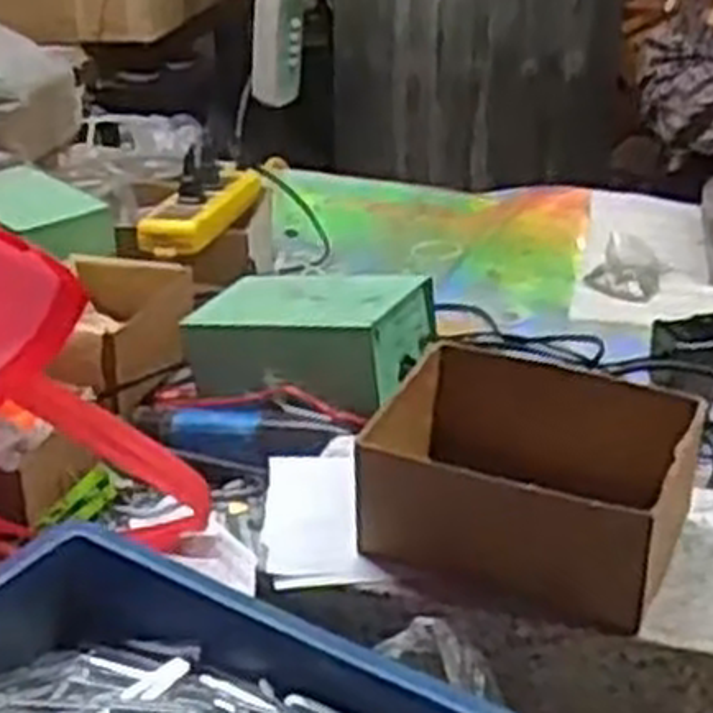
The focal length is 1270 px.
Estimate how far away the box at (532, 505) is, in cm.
63.8
